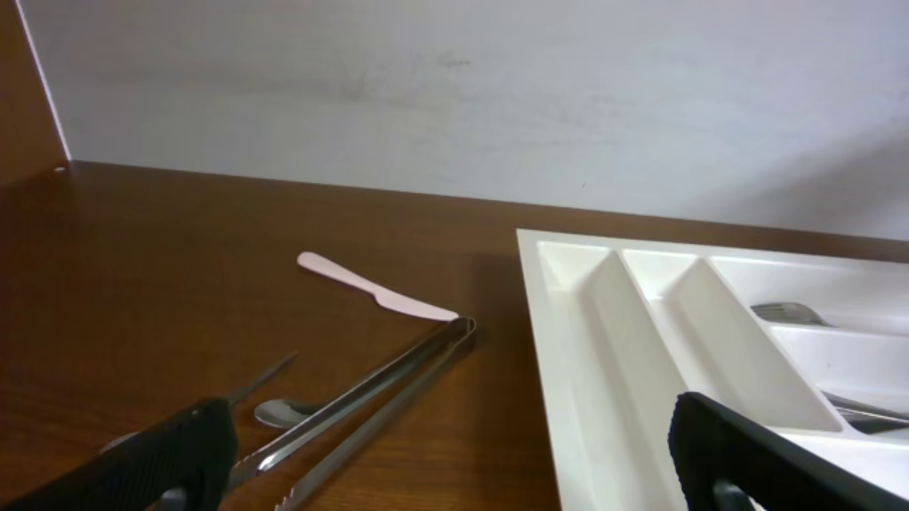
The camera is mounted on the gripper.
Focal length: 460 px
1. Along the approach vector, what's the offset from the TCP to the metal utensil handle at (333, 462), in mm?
115 mm.
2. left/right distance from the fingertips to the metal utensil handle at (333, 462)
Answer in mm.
About 71 mm left, I think.
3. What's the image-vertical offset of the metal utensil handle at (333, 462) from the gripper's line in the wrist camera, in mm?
Should be 151 mm down.
